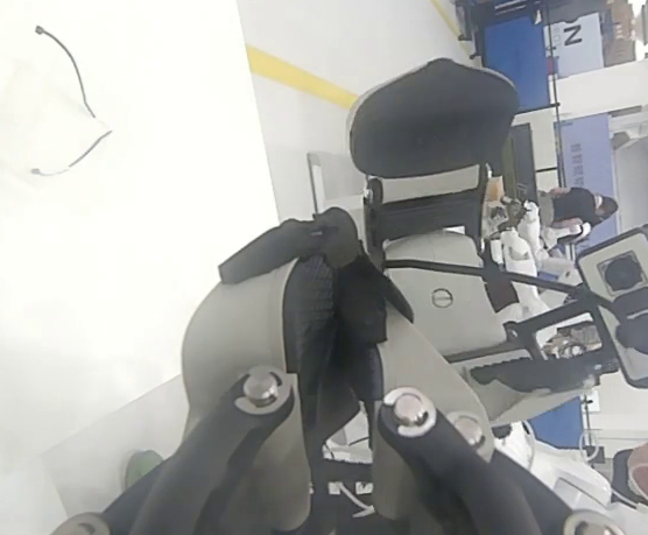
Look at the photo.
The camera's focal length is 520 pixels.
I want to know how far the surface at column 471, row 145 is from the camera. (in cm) 18.3
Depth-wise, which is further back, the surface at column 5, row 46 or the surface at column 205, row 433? surface at column 5, row 46
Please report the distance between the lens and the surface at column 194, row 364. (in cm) 11.3
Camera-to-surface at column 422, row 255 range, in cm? 20.9
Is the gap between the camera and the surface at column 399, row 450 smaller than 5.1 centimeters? No.
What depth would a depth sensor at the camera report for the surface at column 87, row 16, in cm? 48.1
